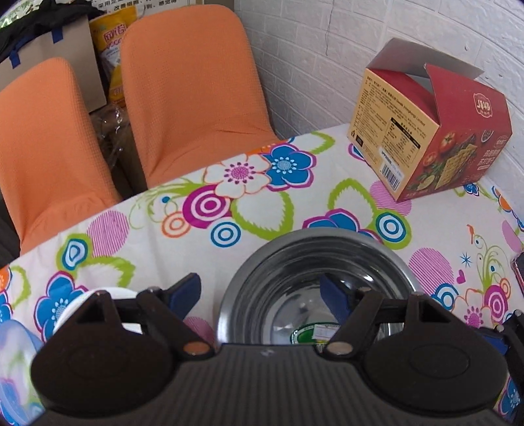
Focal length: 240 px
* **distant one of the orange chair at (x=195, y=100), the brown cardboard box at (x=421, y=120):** orange chair
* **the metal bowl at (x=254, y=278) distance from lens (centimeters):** 14.5
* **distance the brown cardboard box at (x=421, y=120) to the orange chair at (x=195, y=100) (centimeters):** 56.8
